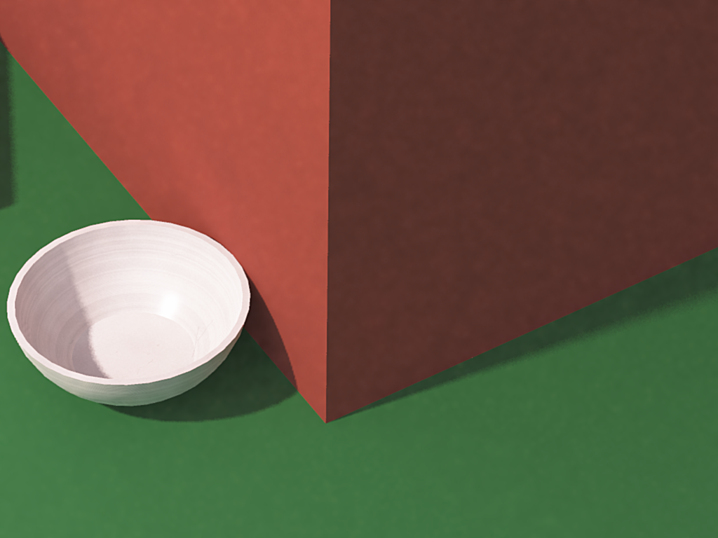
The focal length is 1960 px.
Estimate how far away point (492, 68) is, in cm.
72.4
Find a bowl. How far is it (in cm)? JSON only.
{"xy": [129, 310], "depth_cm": 83.6}
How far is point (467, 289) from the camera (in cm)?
79.5
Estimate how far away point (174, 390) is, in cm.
77.5
